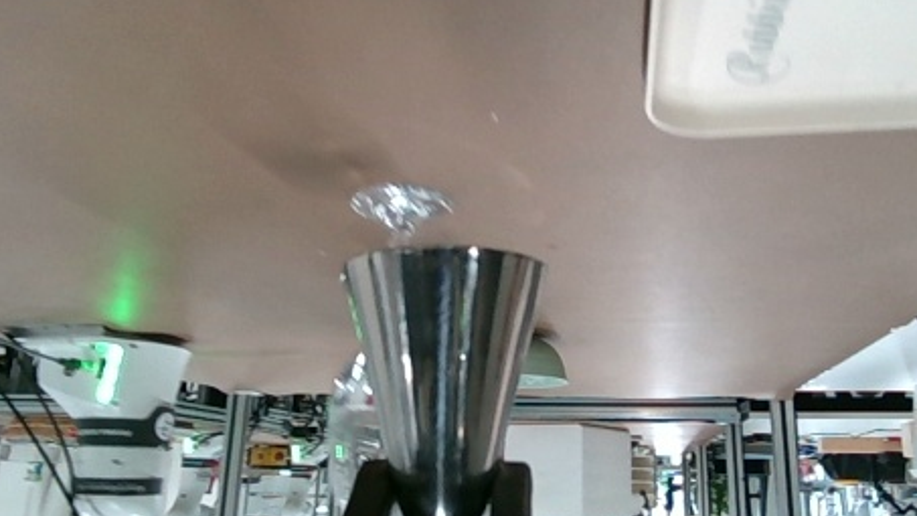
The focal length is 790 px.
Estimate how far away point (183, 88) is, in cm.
38.1
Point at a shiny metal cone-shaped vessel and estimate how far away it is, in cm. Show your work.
Position in the image: (442, 314)
Edges: (402, 507), (447, 247)
Apparent size = √((447 − 402)² + (507 − 247)²) = 264 px
Real size ≈ 5.0 cm
Distance = focal length × real size / apparent size = 790 × 5.0 / 264 = 15.0 cm
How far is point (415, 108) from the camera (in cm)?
39.8
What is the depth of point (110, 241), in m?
0.641
